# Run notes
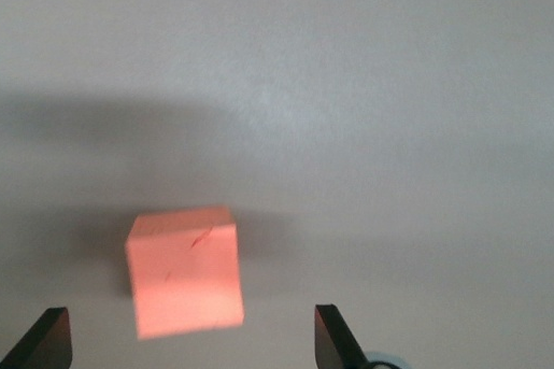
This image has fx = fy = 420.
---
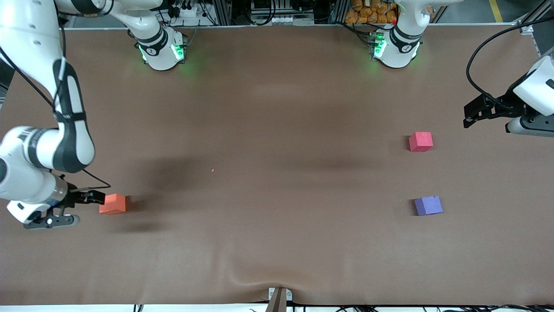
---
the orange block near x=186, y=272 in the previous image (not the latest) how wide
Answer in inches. 2.4 inches
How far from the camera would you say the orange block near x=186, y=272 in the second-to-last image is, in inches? 9.4 inches
